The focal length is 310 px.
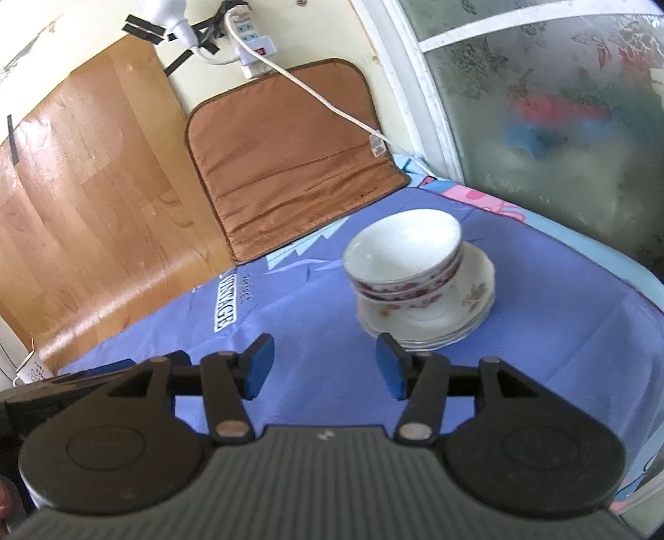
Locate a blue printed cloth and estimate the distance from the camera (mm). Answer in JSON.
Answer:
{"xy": [291, 299], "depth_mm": 362}

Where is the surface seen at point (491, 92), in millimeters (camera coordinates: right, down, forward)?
(281, -289, 401)

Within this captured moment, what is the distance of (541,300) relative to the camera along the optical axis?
0.20m

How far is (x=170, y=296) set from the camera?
0.59 meters

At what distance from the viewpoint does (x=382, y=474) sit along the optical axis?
44mm

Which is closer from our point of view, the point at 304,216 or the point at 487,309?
the point at 487,309

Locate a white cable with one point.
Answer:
(325, 102)

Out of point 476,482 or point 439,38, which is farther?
point 439,38

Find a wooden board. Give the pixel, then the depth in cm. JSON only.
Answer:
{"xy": [83, 208], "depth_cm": 50.5}

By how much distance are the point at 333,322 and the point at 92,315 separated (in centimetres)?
64.2

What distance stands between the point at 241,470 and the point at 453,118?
0.66m

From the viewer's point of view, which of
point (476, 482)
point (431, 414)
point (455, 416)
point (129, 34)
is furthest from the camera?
point (129, 34)

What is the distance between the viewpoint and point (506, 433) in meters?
0.05

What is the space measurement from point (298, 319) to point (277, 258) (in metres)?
0.20

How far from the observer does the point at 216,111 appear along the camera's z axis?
501 millimetres

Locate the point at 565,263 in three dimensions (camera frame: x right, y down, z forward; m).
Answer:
(0.219, -0.002, 0.218)

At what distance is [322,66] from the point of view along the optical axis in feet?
1.71

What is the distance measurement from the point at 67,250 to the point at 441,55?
87.9 cm

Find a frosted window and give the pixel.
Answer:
(560, 104)

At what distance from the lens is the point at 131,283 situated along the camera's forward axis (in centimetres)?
59.7

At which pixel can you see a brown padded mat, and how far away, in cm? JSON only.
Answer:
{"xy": [282, 166], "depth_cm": 57.7}

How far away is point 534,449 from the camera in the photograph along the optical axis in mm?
42
